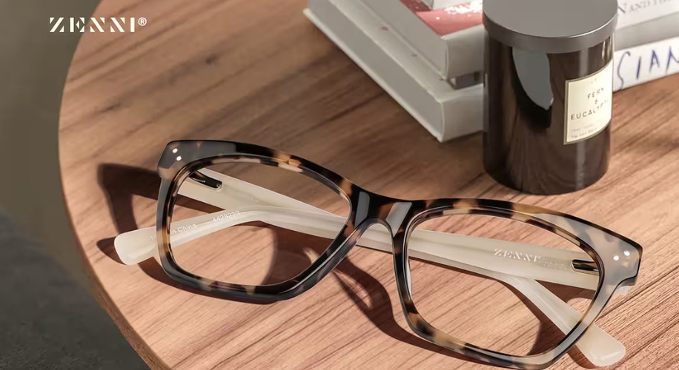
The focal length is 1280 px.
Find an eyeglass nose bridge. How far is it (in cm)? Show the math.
Position in the image: (380, 211)
Opposite edges: (352, 205), (410, 216)
Span in the image = √((410 - 352)² + (216 - 205)²) = 59 px
True span ≈ 1.9 cm
Distance from the camera = focal length · true span / span in the image = 1280 · 1.9 / 59 = 41.2 cm
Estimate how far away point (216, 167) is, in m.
0.45
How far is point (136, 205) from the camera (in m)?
0.44
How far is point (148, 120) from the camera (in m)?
0.48
